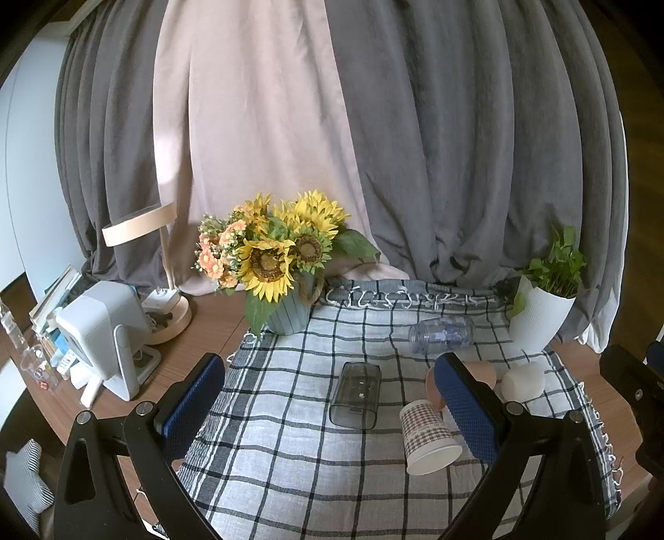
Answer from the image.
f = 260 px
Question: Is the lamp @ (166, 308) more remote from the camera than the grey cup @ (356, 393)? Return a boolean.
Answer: true

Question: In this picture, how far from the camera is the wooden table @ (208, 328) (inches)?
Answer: 21.0in

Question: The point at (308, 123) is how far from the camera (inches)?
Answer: 16.6in

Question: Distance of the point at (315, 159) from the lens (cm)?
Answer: 46.5cm

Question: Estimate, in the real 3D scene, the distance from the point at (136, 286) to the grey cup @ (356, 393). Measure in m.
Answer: 0.777m

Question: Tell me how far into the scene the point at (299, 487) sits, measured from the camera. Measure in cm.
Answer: 24.2cm

